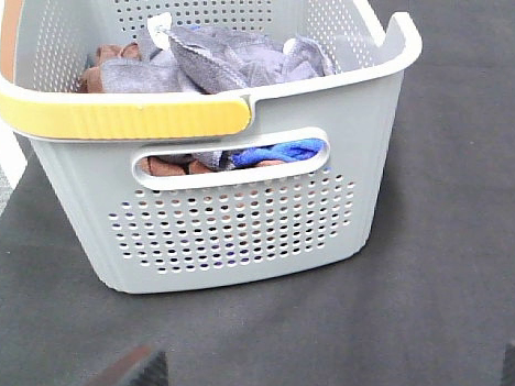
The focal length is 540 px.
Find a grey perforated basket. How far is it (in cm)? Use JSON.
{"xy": [173, 233], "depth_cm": 38.0}
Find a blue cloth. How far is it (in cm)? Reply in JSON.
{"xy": [295, 151], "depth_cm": 46.4}
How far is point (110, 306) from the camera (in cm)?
42.9
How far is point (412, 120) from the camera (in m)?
0.621
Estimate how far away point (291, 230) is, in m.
0.408
